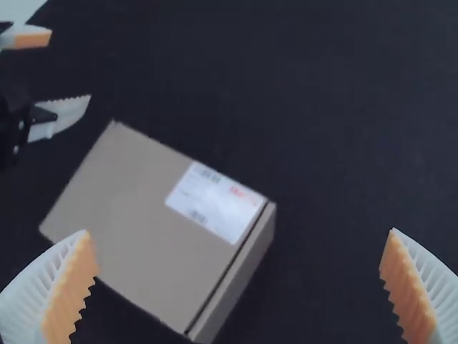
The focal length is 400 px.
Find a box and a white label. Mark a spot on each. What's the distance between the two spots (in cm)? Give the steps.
Box: pixel (182, 234), depth ≈ 30.4 cm
White label: pixel (212, 200), depth ≈ 31.5 cm
Difference across the image ≈ 3.5 cm
Depth difference = 31.5 − 30.4 = 1.1 cm
Straight-line distance = √(difference across the image² + depth difference²) = √(3.5² + 1.1²) = 3.7 cm
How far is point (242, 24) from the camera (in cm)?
53.0
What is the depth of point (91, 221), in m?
0.315
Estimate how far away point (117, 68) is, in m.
0.518
